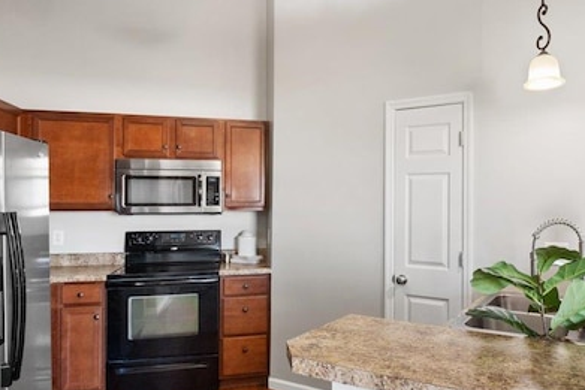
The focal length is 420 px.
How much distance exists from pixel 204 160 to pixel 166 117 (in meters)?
0.48

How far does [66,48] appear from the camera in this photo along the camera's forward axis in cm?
387

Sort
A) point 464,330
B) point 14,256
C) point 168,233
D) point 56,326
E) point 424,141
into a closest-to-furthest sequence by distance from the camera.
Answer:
point 464,330 < point 14,256 < point 424,141 < point 56,326 < point 168,233

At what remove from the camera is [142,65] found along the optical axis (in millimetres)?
3929

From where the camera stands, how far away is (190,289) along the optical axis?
3257 mm

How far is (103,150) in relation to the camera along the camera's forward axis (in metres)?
3.59

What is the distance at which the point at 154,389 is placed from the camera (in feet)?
10.6

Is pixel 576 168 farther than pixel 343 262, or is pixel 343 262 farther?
pixel 343 262

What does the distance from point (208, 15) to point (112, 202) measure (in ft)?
6.06

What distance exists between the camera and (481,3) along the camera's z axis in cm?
247

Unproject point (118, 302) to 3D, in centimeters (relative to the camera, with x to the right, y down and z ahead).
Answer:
(-120, 77, 323)

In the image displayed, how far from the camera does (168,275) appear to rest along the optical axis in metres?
3.25

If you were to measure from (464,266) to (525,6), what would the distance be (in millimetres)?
1642

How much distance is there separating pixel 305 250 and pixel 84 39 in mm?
2628

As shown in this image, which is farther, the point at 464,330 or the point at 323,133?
the point at 323,133

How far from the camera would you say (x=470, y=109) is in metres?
2.48

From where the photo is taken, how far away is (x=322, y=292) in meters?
3.06

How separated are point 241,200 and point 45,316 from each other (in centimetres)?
159

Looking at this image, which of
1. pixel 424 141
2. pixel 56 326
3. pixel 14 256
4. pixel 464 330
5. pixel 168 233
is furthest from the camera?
pixel 168 233

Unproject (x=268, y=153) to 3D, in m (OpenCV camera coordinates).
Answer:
(-0.18, -0.36, 3.72)

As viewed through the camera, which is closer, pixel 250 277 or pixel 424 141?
pixel 424 141

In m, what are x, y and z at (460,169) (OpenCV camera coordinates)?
(1.08, -0.16, 2.52)

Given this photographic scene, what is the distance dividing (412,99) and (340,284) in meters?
1.40
